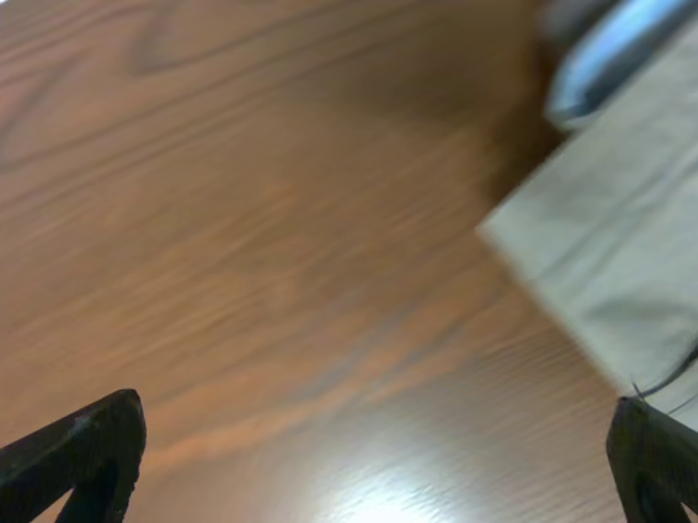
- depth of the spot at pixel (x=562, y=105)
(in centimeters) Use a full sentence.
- Along the camera's viewing axis, the spot at pixel (x=562, y=105) is 22.3 cm out.
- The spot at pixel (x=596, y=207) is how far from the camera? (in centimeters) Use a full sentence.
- From the lens, the spot at pixel (x=596, y=207) is about 21.8 cm away.
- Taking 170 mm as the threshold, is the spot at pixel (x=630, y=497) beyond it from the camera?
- no
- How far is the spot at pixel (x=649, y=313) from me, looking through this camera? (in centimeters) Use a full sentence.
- The spot at pixel (x=649, y=313) appears at a camera distance of 22.1 cm.
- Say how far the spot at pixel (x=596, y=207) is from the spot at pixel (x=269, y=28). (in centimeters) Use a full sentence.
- Going straight from the spot at pixel (x=596, y=207) to the spot at pixel (x=269, y=28) covers 22.1 cm.
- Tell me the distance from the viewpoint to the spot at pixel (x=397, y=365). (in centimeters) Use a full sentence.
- The z-distance from the camera to the spot at pixel (x=397, y=365) is 26.8 cm.
